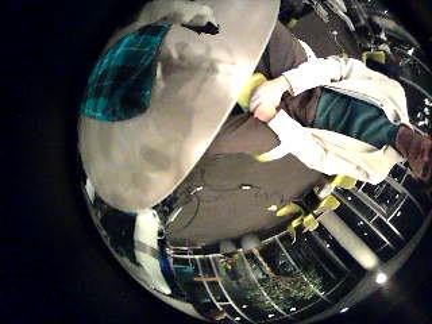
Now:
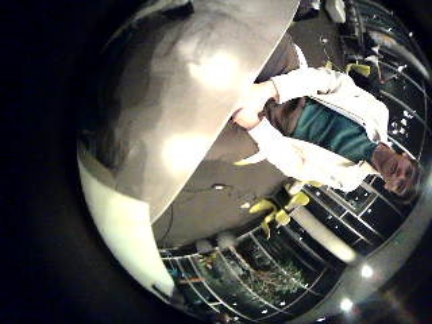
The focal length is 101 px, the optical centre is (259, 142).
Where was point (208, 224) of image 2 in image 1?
[234, 225]
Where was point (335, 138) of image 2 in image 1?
[355, 124]
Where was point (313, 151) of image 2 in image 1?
[335, 139]
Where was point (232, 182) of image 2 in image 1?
[260, 183]
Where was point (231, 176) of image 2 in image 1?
[259, 176]
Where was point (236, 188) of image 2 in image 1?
[264, 189]
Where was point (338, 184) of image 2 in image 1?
[363, 175]
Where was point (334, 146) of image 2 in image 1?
[355, 132]
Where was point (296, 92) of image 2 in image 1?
[309, 83]
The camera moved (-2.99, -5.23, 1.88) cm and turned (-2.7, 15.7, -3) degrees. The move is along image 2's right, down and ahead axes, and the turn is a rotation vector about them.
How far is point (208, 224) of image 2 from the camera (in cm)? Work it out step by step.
In image 1: (234, 225)
Lens distortion: too large to triangulate
Depth ≈ 152.3 cm
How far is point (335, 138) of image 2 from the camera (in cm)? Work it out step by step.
In image 1: (355, 124)
Lens distortion: too large to triangulate
Depth ≈ 33.6 cm
